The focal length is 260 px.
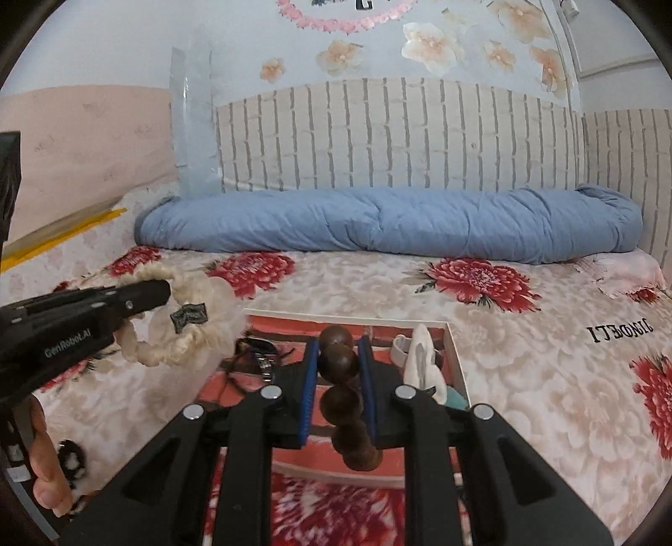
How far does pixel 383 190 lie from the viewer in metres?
0.808

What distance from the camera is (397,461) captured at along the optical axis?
0.667ft

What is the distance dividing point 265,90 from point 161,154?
593mm

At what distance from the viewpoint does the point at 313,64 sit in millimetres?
847

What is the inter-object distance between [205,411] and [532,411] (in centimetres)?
33.8

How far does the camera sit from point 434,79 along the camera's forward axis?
78.5 centimetres

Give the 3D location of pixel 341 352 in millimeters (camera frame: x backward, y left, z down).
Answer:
(-109, -2, 33)

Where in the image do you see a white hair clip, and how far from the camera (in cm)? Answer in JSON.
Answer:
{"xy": [423, 360], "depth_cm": 27.4}

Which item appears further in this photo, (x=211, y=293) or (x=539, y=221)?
(x=539, y=221)

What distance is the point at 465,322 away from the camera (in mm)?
392

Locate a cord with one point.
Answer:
[256, 356]

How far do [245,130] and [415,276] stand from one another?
102.6cm

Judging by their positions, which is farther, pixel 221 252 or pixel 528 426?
pixel 221 252

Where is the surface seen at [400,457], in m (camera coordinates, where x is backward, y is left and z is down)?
(-0.207, -0.064, 0.182)

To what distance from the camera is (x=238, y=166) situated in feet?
3.663

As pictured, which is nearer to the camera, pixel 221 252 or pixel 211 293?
pixel 211 293

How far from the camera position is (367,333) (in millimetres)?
385

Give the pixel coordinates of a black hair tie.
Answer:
[70,459]

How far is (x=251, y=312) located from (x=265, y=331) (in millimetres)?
39

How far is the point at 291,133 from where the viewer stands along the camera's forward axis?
1010mm
